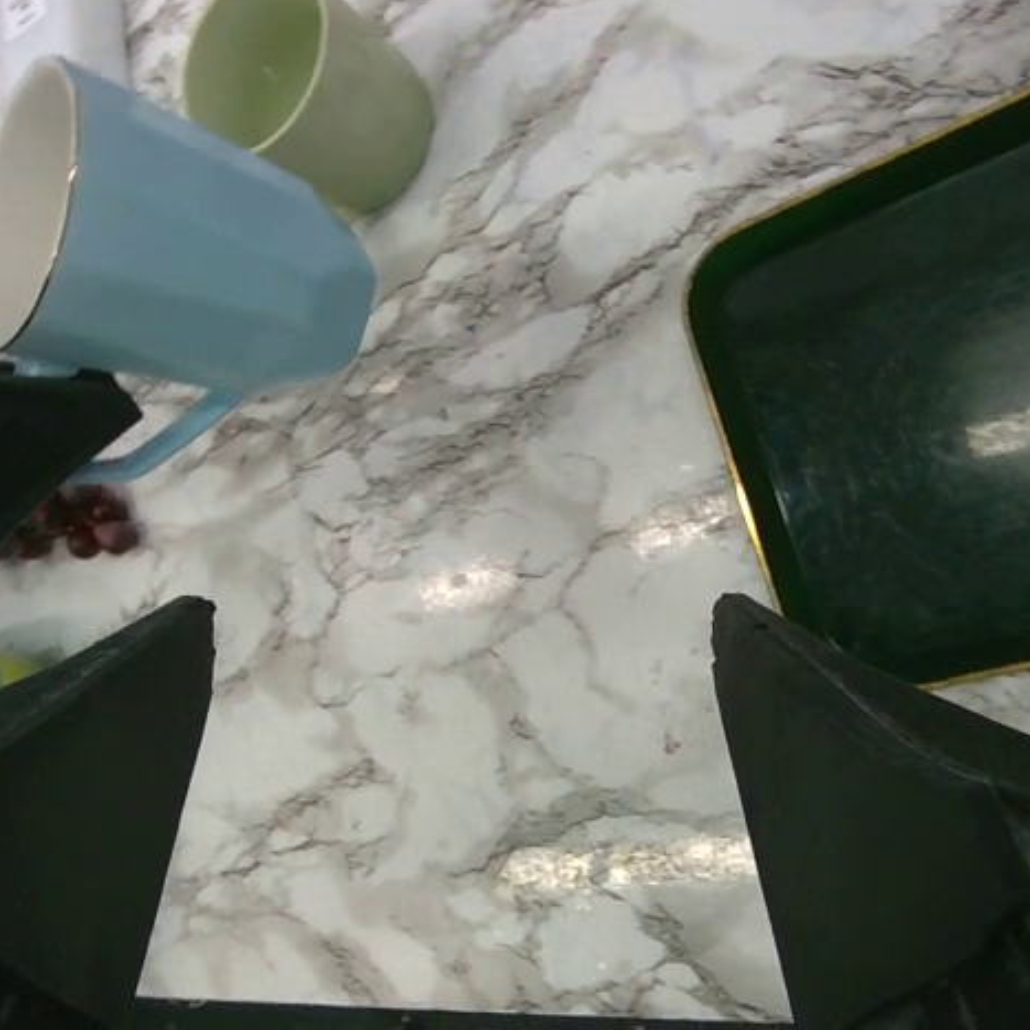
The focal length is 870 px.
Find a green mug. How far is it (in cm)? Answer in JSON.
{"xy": [314, 82], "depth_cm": 35.5}
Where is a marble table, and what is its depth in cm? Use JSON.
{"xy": [512, 545], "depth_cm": 39.7}
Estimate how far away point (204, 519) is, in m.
0.494
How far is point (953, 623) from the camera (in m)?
0.304
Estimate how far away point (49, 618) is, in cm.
55.7
